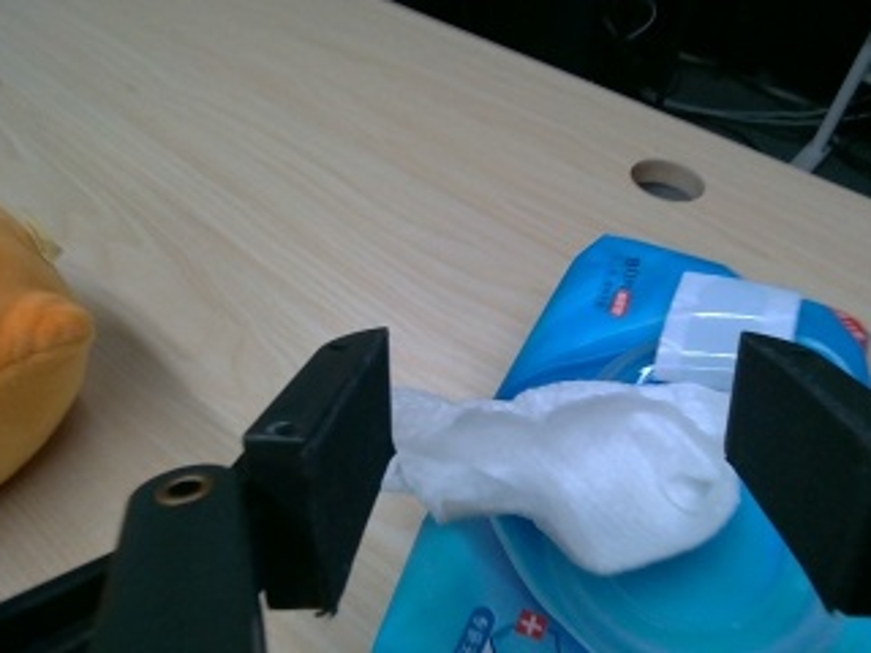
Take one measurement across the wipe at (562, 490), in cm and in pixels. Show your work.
Physical size ≈ 4.3 cm
Opposite edges: (562, 384), (562, 548)
Apparent size = 548 − 384 = 164 px
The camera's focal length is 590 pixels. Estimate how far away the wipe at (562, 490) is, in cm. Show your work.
Depth = focal length × physical size / apparent size = 590 × 4.3 / 164 = 15.5 cm
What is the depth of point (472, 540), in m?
0.15
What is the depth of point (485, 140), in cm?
40.4
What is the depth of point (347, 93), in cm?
43.0
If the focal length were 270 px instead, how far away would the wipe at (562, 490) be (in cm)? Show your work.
Depth = focal length × physical size / apparent size = 270 × 4.3 / 164 = 7.1 cm
